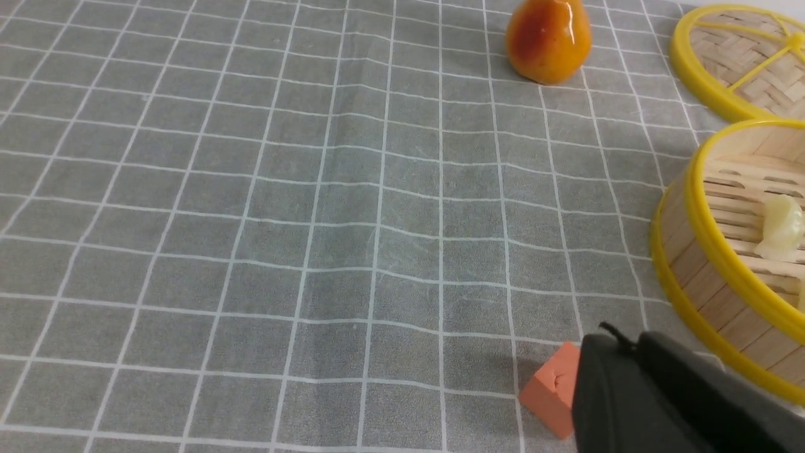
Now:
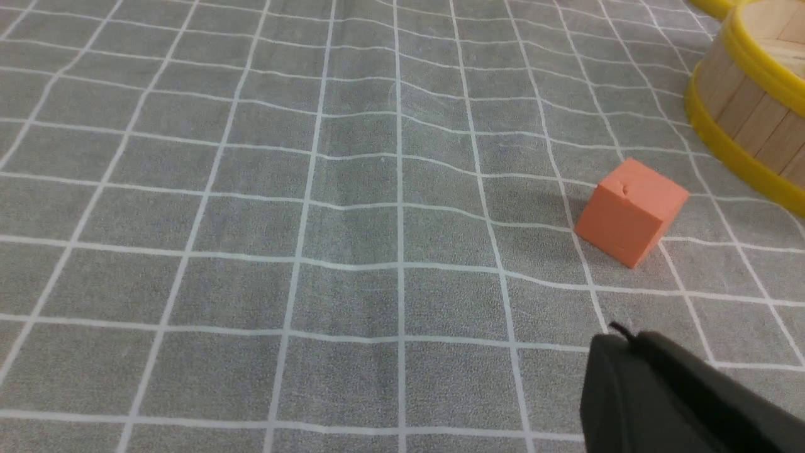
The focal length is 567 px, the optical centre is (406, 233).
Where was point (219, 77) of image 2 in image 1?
[218, 232]
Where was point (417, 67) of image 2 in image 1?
[399, 201]
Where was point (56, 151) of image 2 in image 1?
[80, 333]
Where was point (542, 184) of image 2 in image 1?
[496, 344]
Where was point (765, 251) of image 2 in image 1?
hidden
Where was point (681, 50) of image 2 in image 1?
[661, 156]
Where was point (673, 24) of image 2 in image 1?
[659, 119]
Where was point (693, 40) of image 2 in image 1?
[677, 141]
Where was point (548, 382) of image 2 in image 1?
out of view
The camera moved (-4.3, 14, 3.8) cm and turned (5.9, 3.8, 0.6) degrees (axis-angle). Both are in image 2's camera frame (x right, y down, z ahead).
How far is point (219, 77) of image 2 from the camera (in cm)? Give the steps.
In image 1: (218, 232)
Lens distortion: small
Corrected for the turn = (218, 232) rotated by (-5.9, -3.8, -0.6) degrees = (174, 294)
Shift in y = 294 - 77 = 217 px
Pixels from centre = 294 - 233 = 61 px
Depth = (focal length × move down - pixels from centre × move ahead) / shift = (567 × 14 - 61 × 3.8) / 217 = (7938 - 231.8) / 217 = 7706.2 / 217 = 35.5 cm
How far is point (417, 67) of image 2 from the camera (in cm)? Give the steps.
In image 1: (399, 201)
Lens distortion: small
Corrected for the turn = (399, 201) rotated by (-5.9, -3.8, -0.6) degrees = (361, 260)
Shift in y = 260 - 67 = 193 px
Pixels from centre = 260 - 233 = 27 px
Depth = (focal length × move down - pixels from centre × move ahead) / shift = (567 × 14 - 27 × 3.8) / 193 = (7938 - 102.6) / 193 = 7835.4 / 193 = 40.6 cm
